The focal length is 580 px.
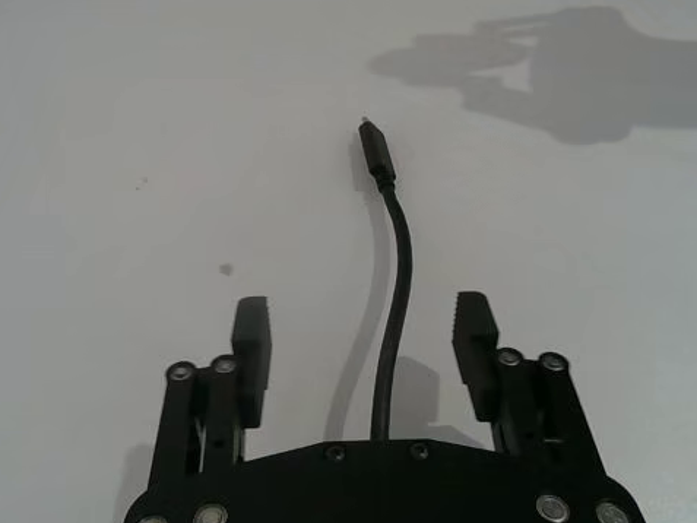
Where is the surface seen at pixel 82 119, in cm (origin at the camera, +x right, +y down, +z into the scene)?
(-13.7, -7.3, 29.6)

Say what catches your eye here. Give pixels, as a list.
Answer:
- data cable [404,256]

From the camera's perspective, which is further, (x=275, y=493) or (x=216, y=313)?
(x=216, y=313)

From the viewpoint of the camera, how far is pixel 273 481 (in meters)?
0.10

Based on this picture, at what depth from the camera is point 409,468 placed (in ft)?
0.34

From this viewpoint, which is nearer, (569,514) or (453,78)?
(569,514)

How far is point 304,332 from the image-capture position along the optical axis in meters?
0.20

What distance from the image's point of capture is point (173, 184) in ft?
0.85

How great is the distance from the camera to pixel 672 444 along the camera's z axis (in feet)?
0.54

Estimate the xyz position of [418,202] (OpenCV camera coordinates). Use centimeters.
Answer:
(2.8, -2.4, 23.5)

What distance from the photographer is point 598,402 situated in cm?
17.4

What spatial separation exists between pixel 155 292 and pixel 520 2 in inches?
9.67

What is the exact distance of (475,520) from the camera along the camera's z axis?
0.308 feet

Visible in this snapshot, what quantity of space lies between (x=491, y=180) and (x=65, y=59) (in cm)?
25.5

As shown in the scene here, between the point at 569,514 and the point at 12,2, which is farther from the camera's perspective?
the point at 12,2

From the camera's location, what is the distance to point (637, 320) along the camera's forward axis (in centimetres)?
19.1

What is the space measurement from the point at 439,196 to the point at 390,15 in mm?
139
